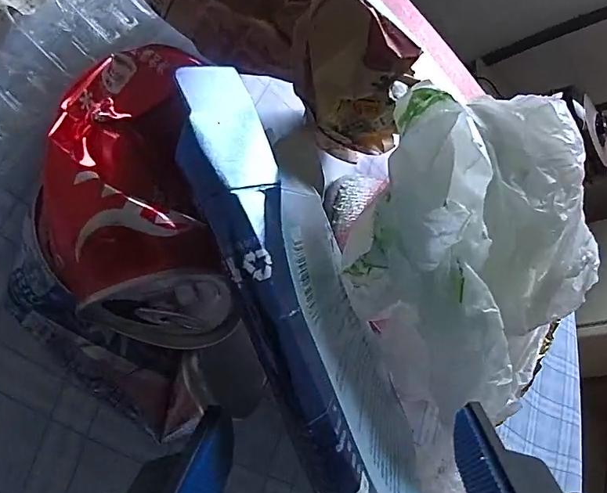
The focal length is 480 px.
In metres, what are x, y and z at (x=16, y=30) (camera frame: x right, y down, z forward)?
(-0.111, -0.086, 0.148)

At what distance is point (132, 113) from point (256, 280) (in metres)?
0.062

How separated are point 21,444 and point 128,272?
78 mm

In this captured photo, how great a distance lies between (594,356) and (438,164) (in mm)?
1791

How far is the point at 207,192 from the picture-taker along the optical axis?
3.87 inches

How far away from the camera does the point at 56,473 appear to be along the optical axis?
0.430 feet

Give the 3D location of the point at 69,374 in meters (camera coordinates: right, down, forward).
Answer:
(-0.079, 0.040, 0.144)

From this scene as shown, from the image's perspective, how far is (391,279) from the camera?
15.4 centimetres

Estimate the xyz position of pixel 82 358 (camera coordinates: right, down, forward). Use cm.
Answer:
(-7.2, 3.4, 14.0)

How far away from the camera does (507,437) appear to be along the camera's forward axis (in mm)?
311

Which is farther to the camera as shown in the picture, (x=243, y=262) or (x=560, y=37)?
(x=560, y=37)

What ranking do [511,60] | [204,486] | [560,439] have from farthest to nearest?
1. [511,60]
2. [560,439]
3. [204,486]

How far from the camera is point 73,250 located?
0.354ft

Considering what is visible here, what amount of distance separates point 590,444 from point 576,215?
119.63 inches

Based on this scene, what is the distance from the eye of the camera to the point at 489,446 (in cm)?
8.8

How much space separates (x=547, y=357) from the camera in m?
0.389

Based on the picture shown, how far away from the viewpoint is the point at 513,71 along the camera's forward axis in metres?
1.281

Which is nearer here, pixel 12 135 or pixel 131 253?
pixel 131 253

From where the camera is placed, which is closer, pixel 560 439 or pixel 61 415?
pixel 61 415

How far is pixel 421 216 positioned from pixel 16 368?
0.458ft

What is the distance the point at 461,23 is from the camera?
1188 millimetres

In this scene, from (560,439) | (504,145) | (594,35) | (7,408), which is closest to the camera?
(7,408)

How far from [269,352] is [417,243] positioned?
7.1 centimetres
